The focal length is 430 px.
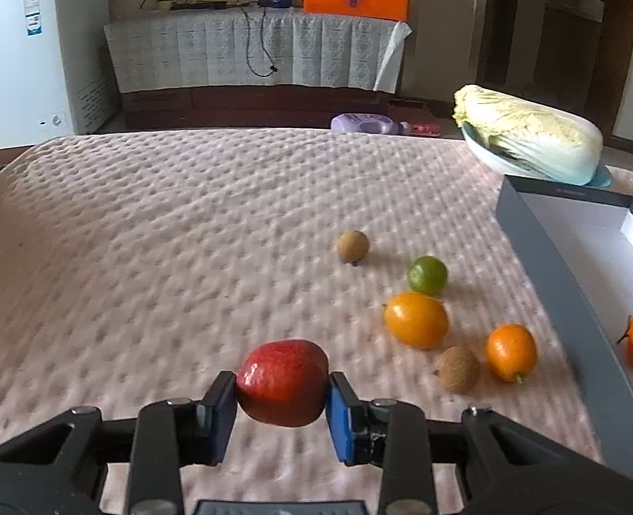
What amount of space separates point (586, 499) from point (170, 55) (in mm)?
1856

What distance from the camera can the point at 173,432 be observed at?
84mm

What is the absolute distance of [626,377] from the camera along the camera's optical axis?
0.600 feet

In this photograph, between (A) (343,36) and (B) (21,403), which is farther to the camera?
(A) (343,36)

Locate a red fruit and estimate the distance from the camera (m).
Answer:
(282,388), 0.137 m

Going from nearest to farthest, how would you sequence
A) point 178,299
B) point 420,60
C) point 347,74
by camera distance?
point 178,299
point 347,74
point 420,60

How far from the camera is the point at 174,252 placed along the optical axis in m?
0.32

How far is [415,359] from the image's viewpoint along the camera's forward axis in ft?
0.81

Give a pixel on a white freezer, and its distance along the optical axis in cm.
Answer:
(6,64), 127.0 cm

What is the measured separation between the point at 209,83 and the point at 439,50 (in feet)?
3.69

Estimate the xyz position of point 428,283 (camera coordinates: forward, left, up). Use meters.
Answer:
(0.283, -0.075, -0.017)

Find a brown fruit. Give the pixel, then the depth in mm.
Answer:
[353, 246], 309 mm

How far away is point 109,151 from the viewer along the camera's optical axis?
0.46 m

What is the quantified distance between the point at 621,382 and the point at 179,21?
1.78 metres

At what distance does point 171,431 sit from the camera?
0.09 meters

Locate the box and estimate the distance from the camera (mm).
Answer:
[566, 289], 256 mm

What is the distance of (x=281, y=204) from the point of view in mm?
378

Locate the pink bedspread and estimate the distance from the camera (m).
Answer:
(145,266), 0.298 m

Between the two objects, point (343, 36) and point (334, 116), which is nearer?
point (343, 36)

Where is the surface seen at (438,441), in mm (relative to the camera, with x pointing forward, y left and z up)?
(95, -30, -44)

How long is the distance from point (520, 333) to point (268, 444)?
15.3 cm

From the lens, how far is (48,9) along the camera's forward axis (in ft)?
3.87
